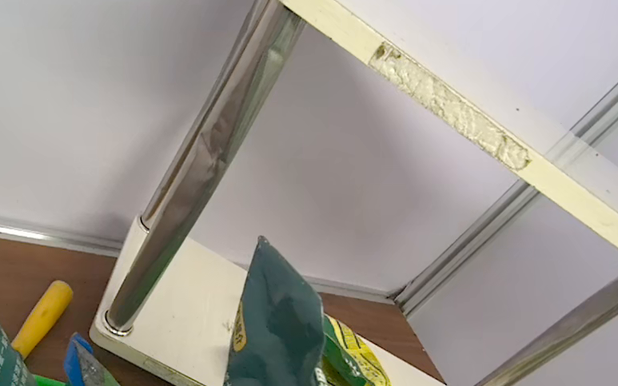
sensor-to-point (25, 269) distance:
49.7 cm
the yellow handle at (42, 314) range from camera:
44.3 cm
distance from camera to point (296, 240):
78.6 cm
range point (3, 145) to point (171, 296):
21.3 cm
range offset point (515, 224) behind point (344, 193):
13.1 cm
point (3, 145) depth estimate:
49.1 cm
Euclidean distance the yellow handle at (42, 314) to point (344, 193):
44.2 cm
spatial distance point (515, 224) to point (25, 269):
70.3 cm
